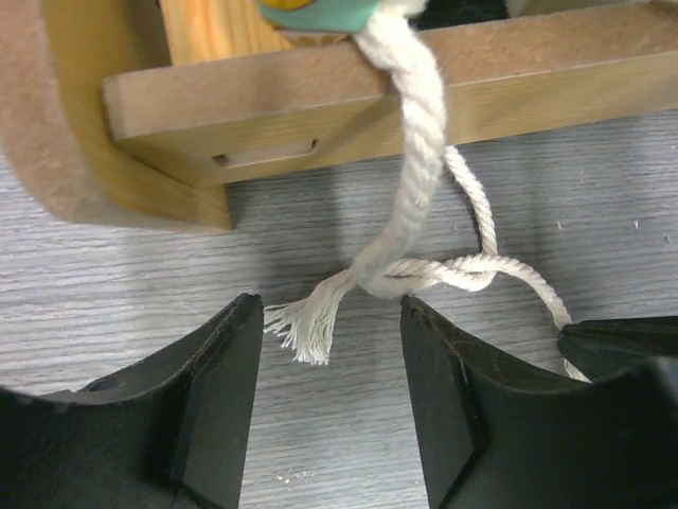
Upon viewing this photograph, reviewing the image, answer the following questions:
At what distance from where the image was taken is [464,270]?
161 mm

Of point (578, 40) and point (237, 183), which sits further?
point (237, 183)

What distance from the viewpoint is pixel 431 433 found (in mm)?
104

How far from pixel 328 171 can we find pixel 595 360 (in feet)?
0.389

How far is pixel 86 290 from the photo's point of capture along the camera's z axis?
0.154 meters

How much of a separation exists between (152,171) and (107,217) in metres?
0.016

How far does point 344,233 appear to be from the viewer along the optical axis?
16.3 cm

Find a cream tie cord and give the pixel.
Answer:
(415, 159)

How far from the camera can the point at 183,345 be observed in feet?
0.318

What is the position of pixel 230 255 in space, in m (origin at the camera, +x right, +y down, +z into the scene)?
(-0.042, -0.001, 0.159)

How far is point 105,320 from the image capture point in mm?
155

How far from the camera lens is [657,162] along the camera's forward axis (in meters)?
0.174

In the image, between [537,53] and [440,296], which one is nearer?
[537,53]

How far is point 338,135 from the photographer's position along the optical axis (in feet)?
0.267

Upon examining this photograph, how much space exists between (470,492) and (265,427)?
0.102m

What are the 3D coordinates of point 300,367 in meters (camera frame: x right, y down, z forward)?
(-0.015, 0.043, 0.162)

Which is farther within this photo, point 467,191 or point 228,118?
point 467,191

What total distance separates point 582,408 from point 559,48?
54 millimetres
